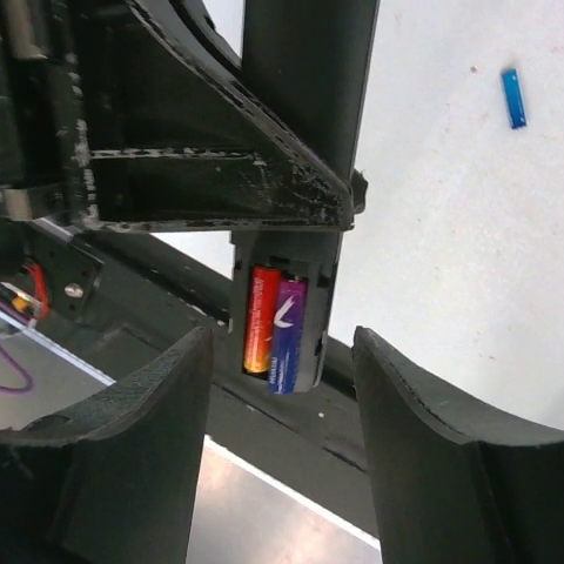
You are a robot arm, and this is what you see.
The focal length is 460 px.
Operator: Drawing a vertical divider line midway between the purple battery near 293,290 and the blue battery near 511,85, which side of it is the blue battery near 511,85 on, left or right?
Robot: Right
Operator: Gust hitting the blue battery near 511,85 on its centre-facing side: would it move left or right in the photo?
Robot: Right
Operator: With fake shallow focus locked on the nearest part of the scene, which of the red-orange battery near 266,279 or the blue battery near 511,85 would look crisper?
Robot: The red-orange battery
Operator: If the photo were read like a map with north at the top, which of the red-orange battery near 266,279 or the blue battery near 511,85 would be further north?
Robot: The blue battery
